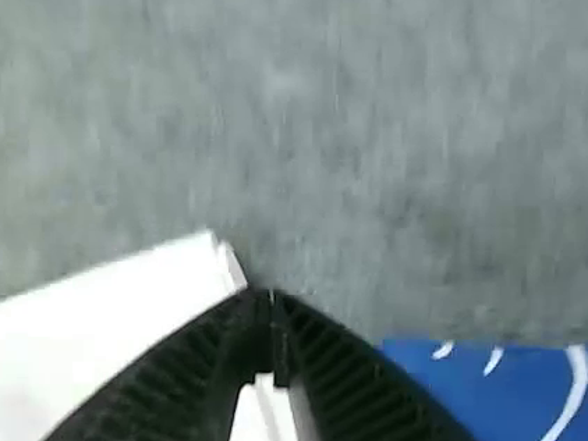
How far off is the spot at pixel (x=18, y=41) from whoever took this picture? Somewhere near 20.9cm.
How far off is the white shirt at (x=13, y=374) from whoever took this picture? Somewhere near 19.5cm.
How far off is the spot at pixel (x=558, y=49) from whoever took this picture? Somewhere near 20.5cm.
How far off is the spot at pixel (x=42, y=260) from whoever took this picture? Somewhere near 20.0cm.
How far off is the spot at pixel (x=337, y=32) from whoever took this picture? Somewhere near 20.8cm.
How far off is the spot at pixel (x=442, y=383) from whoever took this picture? Somewhere near 17.5cm.
